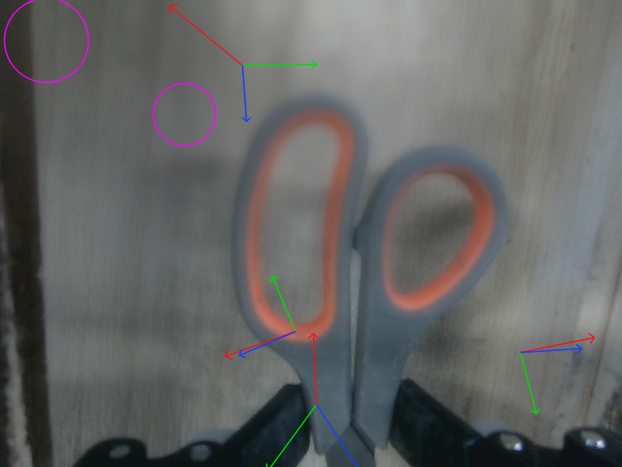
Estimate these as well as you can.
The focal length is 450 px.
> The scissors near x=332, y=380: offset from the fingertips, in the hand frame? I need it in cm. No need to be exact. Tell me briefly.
Looks like 1 cm to the left, 2 cm up and 2 cm back.
